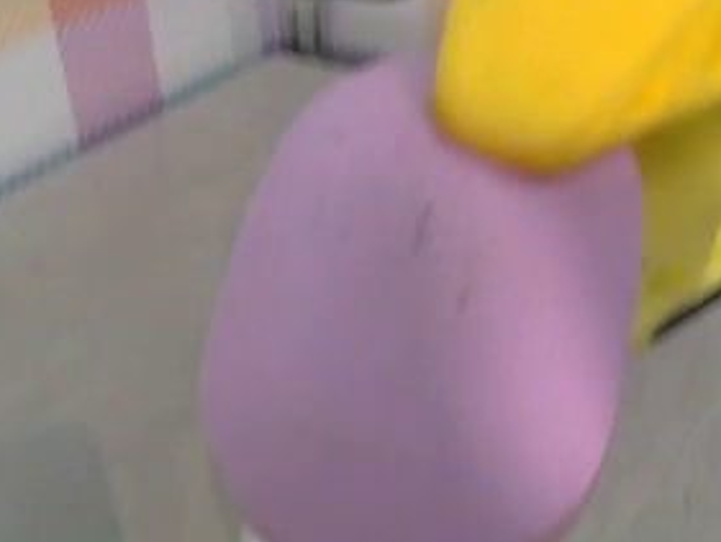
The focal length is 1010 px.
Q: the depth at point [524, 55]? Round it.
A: 0.10 meters.
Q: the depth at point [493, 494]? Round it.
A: 0.09 meters.
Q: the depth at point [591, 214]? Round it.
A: 0.10 meters.
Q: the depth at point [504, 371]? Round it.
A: 0.09 meters.
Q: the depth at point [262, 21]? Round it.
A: 0.87 meters.
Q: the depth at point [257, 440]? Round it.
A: 0.09 meters.
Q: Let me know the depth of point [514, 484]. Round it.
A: 0.09 meters.
